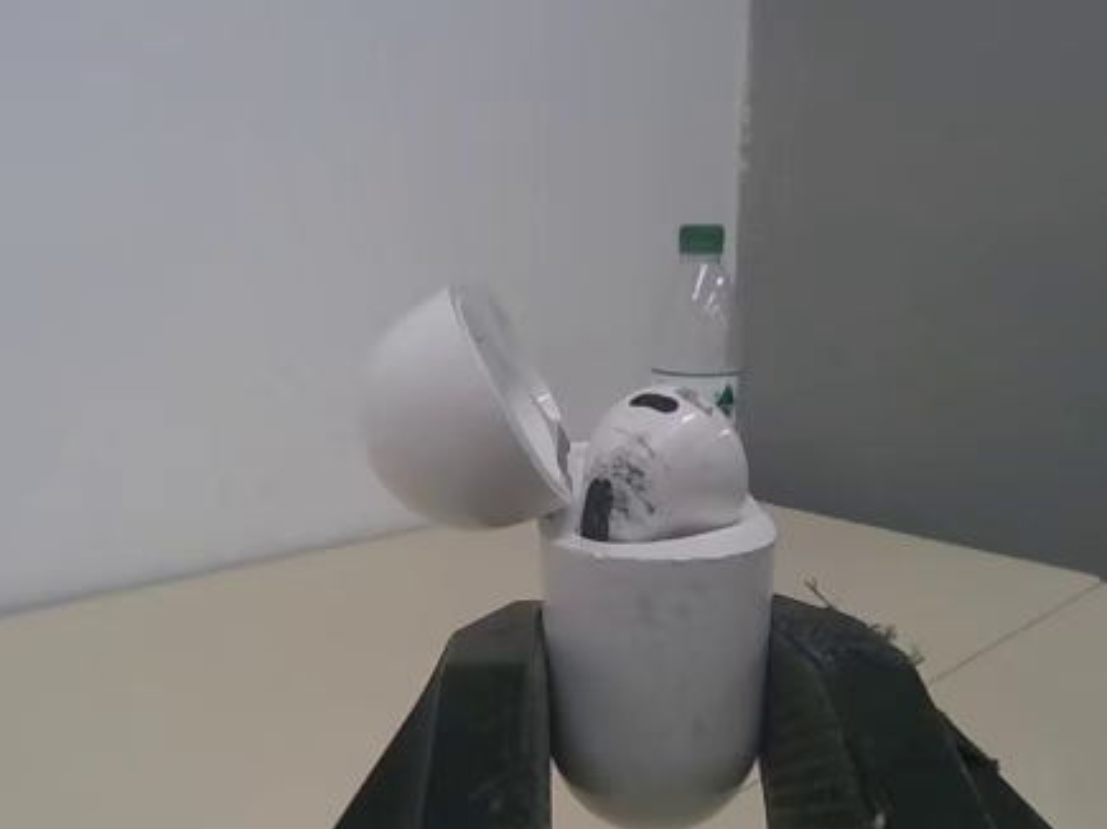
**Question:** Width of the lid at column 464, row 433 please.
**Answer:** 1.6 cm

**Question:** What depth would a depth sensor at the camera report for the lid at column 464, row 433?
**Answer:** 7.8 cm

